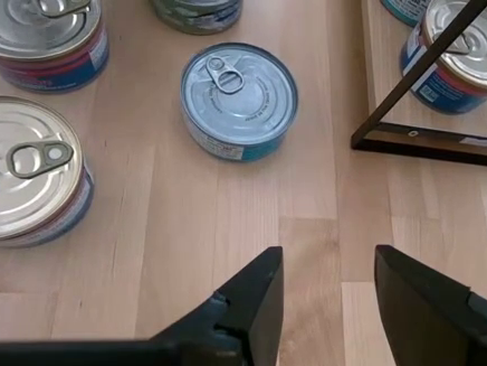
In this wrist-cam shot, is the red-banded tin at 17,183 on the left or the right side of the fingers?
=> left
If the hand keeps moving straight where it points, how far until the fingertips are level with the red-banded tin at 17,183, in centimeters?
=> 9.7 cm
